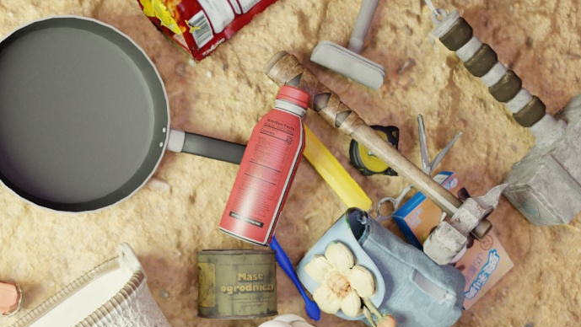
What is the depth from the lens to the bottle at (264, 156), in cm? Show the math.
Edges: (297, 88), (241, 239)
Real span across the view ≈ 18.0 cm
Apparent span = √((297 - 241)² + (239 - 88)²) = 161 px
Focal length ≈ 770 px
Distance = focal length · real span / apparent span = 770 · 18.0 / 161 = 86.1 cm
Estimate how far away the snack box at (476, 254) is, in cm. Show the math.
Edges: (415, 192), (493, 286)
Real span across the view ≈ 14.8 cm
Apparent span = √((493 - 415)² + (286 - 192)²) = 122 px
Distance = focal length · real span / apparent span = 770 · 14.8 / 122 = 93.4 cm
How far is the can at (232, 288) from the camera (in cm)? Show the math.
Edges: (197, 284), (276, 284)
Real span across the view ≈ 8.8 cm
Apparent span = 276 - 197 = 79 px
Distance = focal length · real span / apparent span = 770 · 8.8 / 79 = 85.8 cm
